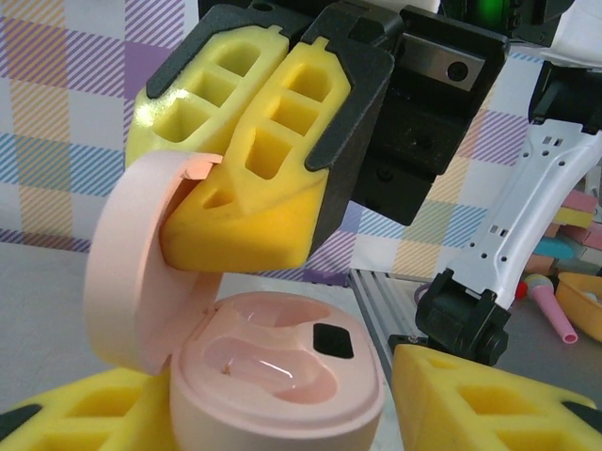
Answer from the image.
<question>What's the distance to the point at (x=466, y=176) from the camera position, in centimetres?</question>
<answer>Depth: 68.8 centimetres.</answer>
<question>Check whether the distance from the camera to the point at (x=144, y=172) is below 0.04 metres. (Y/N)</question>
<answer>N</answer>
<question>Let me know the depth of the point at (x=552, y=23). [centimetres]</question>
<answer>About 21.8 centimetres from the camera.</answer>
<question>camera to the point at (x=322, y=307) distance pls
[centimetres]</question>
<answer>The point at (x=322, y=307) sits about 9.1 centimetres away.</answer>
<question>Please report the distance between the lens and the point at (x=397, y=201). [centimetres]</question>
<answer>Roughly 14.0 centimetres.</answer>
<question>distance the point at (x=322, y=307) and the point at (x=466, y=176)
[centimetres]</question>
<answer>It comes to 68.3 centimetres.</answer>
